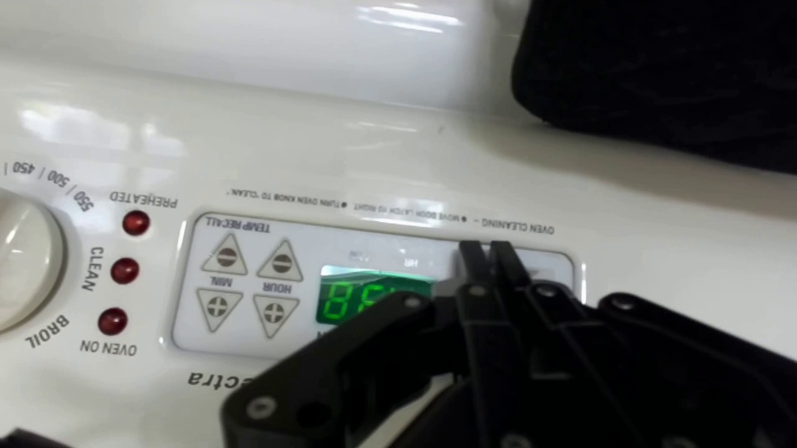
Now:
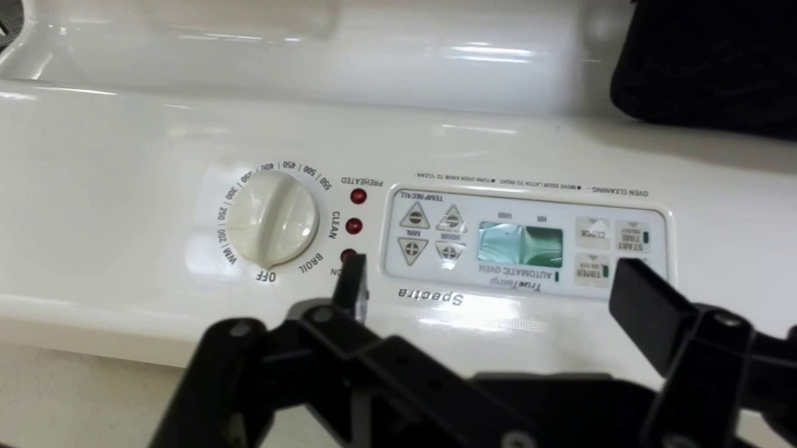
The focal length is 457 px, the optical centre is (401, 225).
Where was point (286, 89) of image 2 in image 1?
[88, 40]
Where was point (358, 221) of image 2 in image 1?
[134, 263]
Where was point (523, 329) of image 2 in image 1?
hidden
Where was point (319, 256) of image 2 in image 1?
[62, 320]
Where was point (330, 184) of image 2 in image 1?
[92, 202]
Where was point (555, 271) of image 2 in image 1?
hidden
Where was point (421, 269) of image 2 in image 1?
[230, 339]
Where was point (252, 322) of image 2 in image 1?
on the gripper
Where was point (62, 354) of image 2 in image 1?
out of view
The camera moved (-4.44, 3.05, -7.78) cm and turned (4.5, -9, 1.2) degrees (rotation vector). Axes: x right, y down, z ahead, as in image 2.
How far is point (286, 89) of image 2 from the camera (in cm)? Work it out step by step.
Same point in image 1: (88, 40)
Lens distortion: small
With the camera's turn undone = (88, 40) rotated by (-4.5, 9, -1.2) degrees = (187, 99)
Disparity in x = 187 - 286 = -99 px
Pixels from centre = 187 - 401 = -214 px
Depth = (focal length * move right - pixels from centre * move ahead) / disparity = (457 * (-4.44) - (-214) * (-7.78)) / (-99) = (-2029.08 - 1664.92) / (-99) = -3694 / (-99) = 37.3 cm
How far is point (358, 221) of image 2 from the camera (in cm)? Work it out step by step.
Same point in image 1: (134, 263)
Lens distortion: small
With the camera's turn undone = (134, 263) rotated by (-4.5, 9, -1.2) degrees = (222, 300)
Disparity in x = 222 - 358 = -136 px
Pixels from centre = 222 - 401 = -179 px
Depth = (focal length * move right - pixels from centre * move ahead) / disparity = (457 * (-4.44) - (-179) * (-7.78)) / (-136) = (-2029.08 - 1392.62) / (-136) = -3421.7 / (-136) = 25.2 cm
